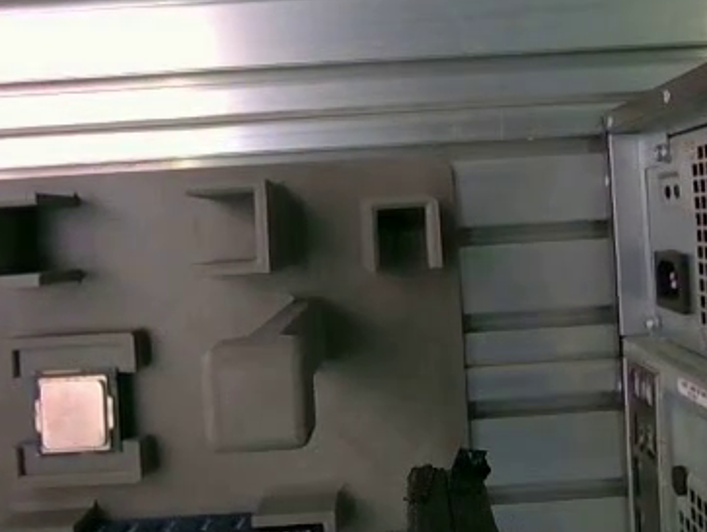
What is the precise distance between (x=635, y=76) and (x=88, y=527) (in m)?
0.320

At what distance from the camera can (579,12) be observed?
0.349m

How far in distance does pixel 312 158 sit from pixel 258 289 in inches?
2.56

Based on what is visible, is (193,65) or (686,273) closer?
(686,273)

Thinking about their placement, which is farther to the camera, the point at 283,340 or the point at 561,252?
the point at 561,252

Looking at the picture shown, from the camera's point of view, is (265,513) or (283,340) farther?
(265,513)

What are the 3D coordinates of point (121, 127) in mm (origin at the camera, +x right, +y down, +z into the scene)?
(-109, -65, 365)

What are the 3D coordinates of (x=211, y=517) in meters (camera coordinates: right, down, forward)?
(-0.063, 0.112, 0.361)

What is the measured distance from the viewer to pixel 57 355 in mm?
356

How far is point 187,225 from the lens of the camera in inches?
14.07

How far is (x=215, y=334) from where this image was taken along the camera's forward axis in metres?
0.360

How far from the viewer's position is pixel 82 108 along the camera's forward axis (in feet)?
1.197

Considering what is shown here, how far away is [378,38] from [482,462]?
24.0 cm

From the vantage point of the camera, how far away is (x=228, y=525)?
350 mm

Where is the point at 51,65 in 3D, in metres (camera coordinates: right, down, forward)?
(-0.142, -0.095, 0.365)

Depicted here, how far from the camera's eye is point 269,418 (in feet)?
0.712

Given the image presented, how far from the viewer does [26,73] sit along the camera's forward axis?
1.200 ft

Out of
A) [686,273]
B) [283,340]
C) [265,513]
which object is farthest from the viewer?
[265,513]

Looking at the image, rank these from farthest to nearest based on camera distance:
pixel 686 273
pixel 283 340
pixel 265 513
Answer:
pixel 265 513, pixel 686 273, pixel 283 340

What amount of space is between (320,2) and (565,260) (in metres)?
0.166

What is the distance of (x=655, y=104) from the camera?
11.01 inches

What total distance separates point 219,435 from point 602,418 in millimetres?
209

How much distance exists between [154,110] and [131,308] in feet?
0.304
